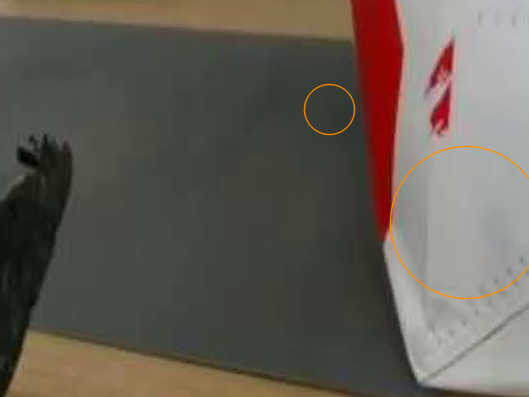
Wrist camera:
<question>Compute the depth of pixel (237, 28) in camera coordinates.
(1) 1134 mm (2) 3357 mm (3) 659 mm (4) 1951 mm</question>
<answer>3</answer>
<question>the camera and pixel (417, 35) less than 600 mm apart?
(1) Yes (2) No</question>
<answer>1</answer>
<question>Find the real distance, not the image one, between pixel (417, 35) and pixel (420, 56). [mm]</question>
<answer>6 mm</answer>
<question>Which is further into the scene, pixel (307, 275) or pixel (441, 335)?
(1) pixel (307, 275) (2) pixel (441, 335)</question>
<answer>1</answer>
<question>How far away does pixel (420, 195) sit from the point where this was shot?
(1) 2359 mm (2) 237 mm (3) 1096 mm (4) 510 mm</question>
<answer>2</answer>
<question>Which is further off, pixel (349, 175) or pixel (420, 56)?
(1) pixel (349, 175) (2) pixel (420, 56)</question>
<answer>1</answer>
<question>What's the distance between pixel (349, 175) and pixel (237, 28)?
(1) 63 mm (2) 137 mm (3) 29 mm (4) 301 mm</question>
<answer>4</answer>
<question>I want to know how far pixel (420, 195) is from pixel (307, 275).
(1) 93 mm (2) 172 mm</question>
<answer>1</answer>
